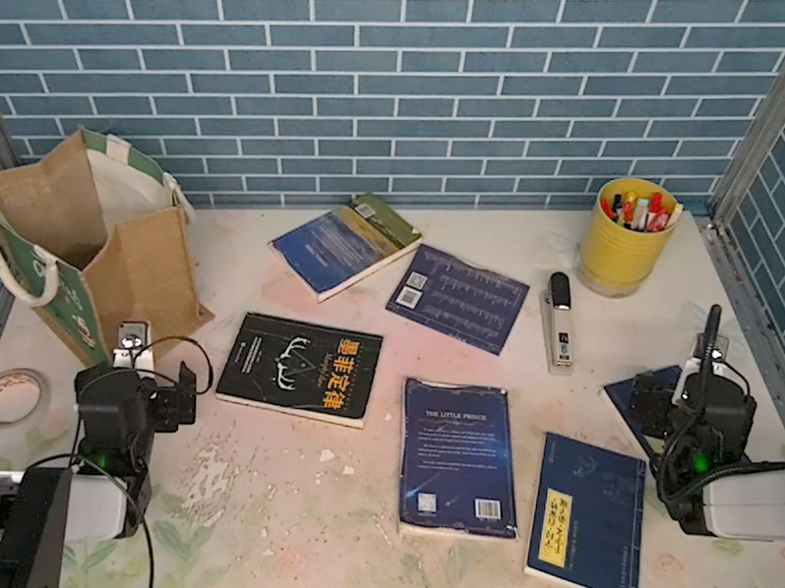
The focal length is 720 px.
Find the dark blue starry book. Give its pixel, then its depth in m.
(456, 454), 0.947 m
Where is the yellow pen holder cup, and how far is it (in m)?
(617, 260), 1.070 m
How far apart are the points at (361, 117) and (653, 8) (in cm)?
44.0
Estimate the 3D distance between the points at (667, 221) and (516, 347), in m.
0.276
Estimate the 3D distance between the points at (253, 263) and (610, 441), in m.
0.589
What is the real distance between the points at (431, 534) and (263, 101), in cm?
66.6
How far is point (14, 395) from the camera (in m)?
0.996
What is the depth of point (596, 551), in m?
0.865
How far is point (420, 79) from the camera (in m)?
1.072
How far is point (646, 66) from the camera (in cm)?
105.4
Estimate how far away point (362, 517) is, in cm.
89.7
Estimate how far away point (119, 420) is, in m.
0.727
